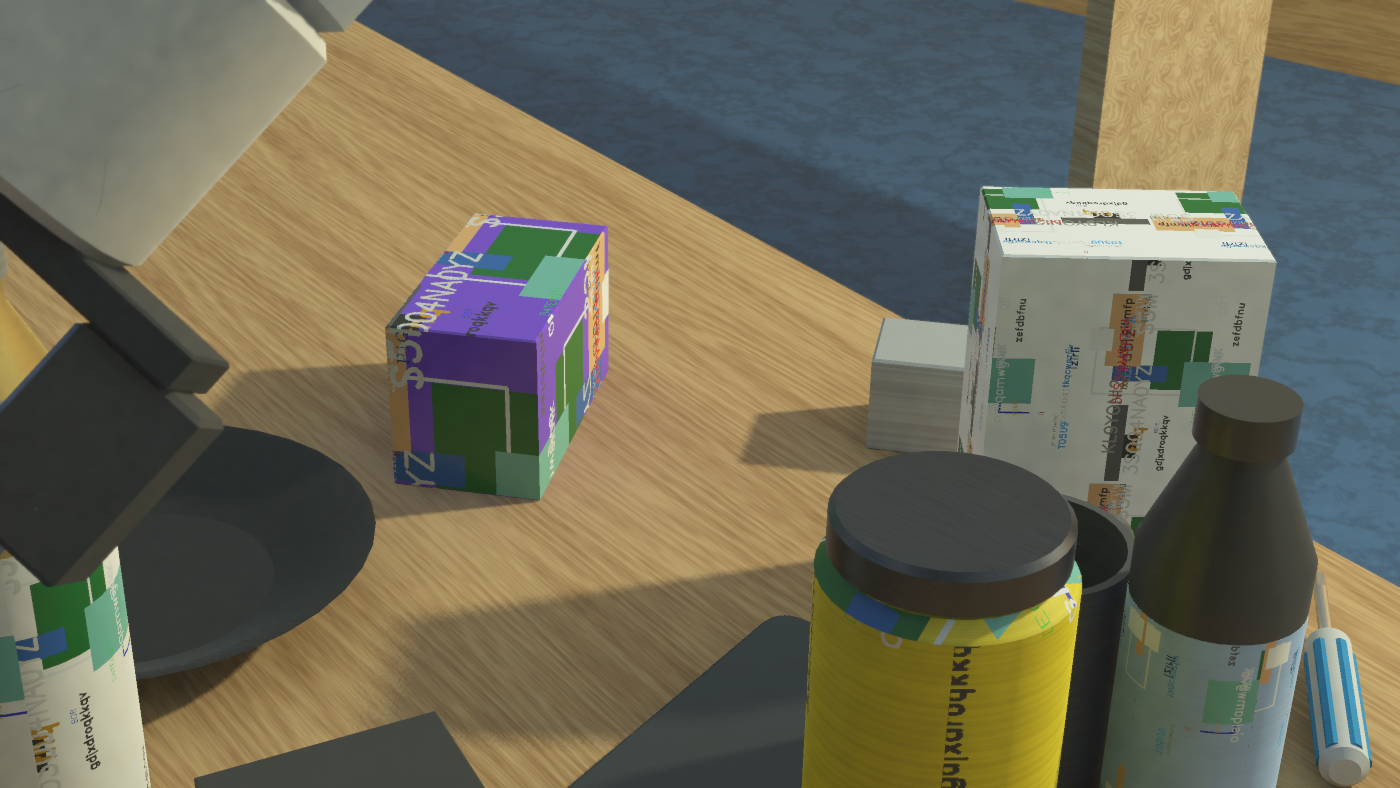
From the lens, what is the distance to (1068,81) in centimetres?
343.6

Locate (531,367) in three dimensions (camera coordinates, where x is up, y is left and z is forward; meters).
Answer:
(0.011, 0.069, 0.818)

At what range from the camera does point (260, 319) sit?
3.281 ft

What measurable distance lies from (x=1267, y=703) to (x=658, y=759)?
20.4 cm

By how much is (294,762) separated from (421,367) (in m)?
0.218

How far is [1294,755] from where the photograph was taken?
27.66 inches

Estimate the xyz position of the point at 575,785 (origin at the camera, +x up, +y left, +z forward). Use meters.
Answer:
(-0.131, 0.042, 0.668)

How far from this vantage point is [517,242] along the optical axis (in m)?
0.901

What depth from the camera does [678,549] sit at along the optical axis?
32.12 inches

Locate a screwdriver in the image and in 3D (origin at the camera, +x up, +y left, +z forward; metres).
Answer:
(1335, 699), at (-0.108, -0.224, 0.704)

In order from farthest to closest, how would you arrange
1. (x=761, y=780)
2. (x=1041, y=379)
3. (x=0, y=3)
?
(x=1041, y=379)
(x=761, y=780)
(x=0, y=3)

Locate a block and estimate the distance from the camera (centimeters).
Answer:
[916, 386], 87.3 centimeters

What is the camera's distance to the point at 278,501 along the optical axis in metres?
0.821

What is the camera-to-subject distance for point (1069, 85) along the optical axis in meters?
3.417

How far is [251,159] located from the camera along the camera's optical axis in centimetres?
119.5

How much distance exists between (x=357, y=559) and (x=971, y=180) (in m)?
2.352

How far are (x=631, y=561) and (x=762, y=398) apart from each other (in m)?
0.154

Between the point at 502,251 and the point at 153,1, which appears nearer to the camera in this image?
the point at 153,1

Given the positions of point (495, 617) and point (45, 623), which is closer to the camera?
point (45, 623)
